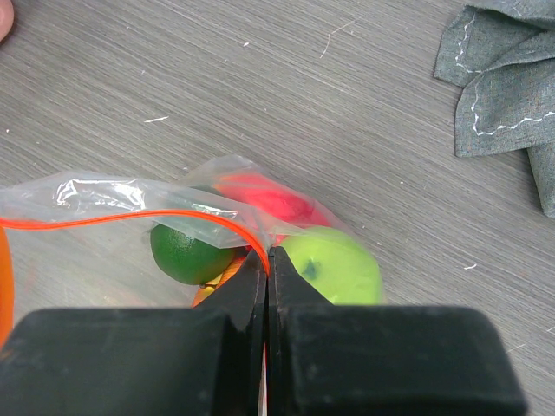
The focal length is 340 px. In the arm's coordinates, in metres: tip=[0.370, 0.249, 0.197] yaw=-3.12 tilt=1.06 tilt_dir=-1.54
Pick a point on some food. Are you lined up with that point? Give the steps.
Food: pixel (189, 260)
Going straight down, the gripper lands at: (275, 265)
Offset right in the image ≈ -0.061 m
Offset up in the image ≈ 0.001 m
Image right, in the arm's axes = (cos(yaw), sin(yaw)) = (cos(-3.12), sin(-3.12)) = (-1.000, -0.022)
Image up, in the arm's axes = (-sin(yaw), cos(yaw)) = (0.022, -1.000)
Move = offset right · image right + offset up · image up = -0.061 · (-1.000, -0.022) + 0.001 · (0.022, -1.000) = (0.061, 0.000) m
Goal = tip + move = (0.370, 0.249) + (0.061, 0.000) = (0.431, 0.249) m
Length of the move = √(0.061² + 0.000²) = 0.061 m
Lined up (within 0.02 m)? 0.061 ≥ 0.02, so no
